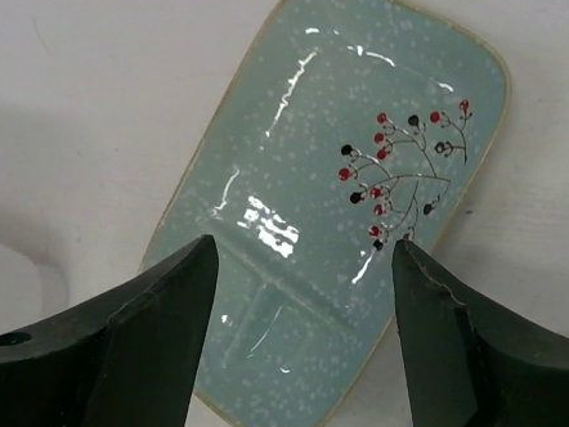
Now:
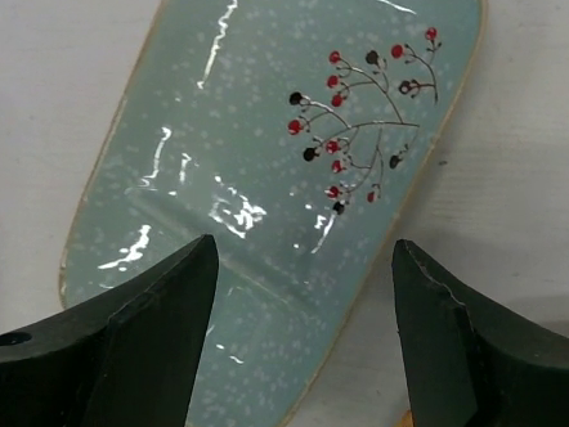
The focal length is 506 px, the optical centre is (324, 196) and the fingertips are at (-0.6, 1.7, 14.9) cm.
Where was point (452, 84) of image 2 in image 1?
[479, 148]
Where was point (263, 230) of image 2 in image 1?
[311, 260]
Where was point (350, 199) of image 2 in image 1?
[388, 238]
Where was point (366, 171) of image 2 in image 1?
[403, 215]
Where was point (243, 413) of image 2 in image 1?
[285, 416]
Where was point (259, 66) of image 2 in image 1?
[317, 120]
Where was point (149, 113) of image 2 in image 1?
[222, 154]
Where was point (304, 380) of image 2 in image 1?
[340, 389]
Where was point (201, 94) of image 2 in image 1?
[267, 141]
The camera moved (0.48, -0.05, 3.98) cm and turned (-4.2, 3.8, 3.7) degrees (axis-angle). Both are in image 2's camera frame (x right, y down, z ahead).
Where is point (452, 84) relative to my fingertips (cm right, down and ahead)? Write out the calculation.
In image 1: (479, 148)
Lens distortion: small
With the camera's turn undone = (479, 148) rotated by (4.2, -3.8, -3.7) degrees = (440, 103)
Parallax in y = 103 - 84 = 19 px
Pixels from centre = 103 - 196 = -93 px
Depth = (focal length * move down - pixels from centre * move ahead) / parallax = (506 * (-0.05) - (-93) * 3.98) / 19 = (-25.3 - (-370.14)) / 19 = 344.84 / 19 = 18.1 cm
Right of the camera = (x - centre x) * depth / focal length = (452 - 324) * 18.1 / 506 = 4.6 cm
Down from the camera = (y - centre y) * depth / focal length = (84 - 196) * 18.1 / 506 = -4.0 cm
From the fingertips = (right, down, depth) - fingertips = (4.6, -4.0, 18.1) - (-0.6, 1.7, 14.9) = (5.2, -5.7, 3.2) cm
Between the fingers? no
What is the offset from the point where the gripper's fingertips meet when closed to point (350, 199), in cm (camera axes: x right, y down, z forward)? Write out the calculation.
In image 1: (388, 238)
Lens distortion: small
With the camera's turn undone = (388, 238) rotated by (4.2, -3.8, -3.7) degrees = (355, 198)
Parallax in x = 355 - 350 = 5 px, too small to triangulate
Estimated depth: about 21.0 cm
Right of the camera = (x - centre x) * depth / focal length = (350 - 324) * 21.0 / 506 = 1.1 cm
Down from the camera = (y - centre y) * depth / focal length = (199 - 196) * 21.0 / 506 = 0.1 cm
From the fingertips = (right, down, depth) - fingertips = (1.1, 0.1, 21.0) - (-0.6, 1.7, 14.9) = (1.7, -1.6, 6.1) cm
Between the fingers? no
